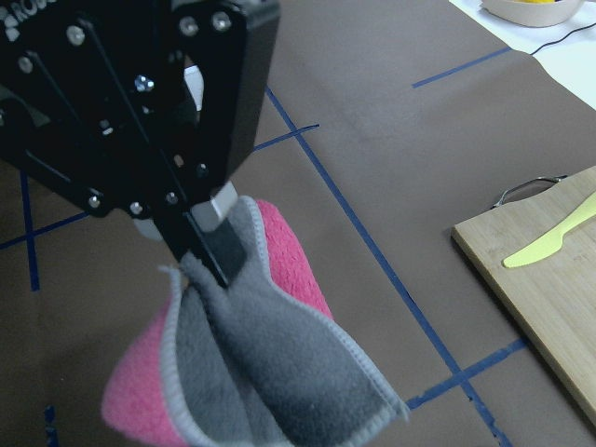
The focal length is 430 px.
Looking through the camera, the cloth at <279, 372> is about 17 cm away.
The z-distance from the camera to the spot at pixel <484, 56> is 72 cm.
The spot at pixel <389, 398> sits 17 cm from the camera.
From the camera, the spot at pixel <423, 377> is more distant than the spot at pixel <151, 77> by 30 cm.
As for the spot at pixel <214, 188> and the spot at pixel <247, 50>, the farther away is the spot at pixel <214, 188>.
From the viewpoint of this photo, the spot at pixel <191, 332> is 17 cm away.
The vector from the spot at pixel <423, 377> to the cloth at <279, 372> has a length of 31 cm.
